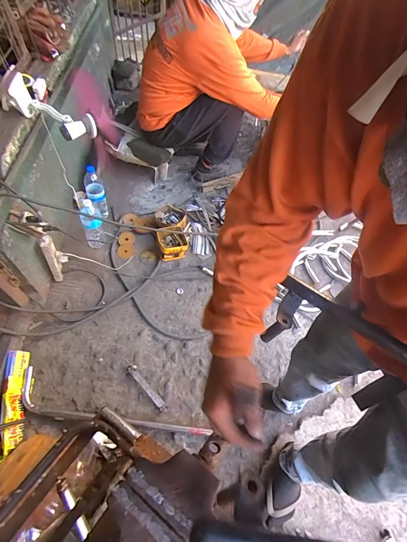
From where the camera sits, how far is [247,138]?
181.2 cm

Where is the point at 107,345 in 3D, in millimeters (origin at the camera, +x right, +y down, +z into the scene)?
(-352, 275, 1104)

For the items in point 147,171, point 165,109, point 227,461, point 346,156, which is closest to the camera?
point 346,156

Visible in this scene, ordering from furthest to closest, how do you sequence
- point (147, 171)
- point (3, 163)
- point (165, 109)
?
point (147, 171), point (165, 109), point (3, 163)

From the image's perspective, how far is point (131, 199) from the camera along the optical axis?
4.798ft

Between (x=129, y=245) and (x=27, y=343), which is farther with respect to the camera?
(x=129, y=245)

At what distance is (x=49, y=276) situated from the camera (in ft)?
3.77

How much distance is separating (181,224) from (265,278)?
1.00m

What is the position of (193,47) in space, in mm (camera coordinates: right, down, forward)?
(-34, -769, 1031)

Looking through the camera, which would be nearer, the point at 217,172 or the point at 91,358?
the point at 91,358

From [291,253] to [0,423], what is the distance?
3.255 ft

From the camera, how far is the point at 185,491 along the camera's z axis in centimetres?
37.2

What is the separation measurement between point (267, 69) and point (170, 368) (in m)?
1.98

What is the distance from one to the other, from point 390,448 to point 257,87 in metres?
1.23

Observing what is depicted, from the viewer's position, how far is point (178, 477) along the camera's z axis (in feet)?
1.27

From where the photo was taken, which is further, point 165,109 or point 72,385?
point 165,109

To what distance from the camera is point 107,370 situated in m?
1.06

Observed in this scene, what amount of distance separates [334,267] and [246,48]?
1.05 m

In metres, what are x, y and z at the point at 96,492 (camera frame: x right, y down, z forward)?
(-0.184, 0.383, 0.518)

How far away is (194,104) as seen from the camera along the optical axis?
1.24m

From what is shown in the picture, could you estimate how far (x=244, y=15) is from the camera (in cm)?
106.7

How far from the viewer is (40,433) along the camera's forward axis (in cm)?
92.3

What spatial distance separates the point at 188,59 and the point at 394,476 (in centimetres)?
127.3
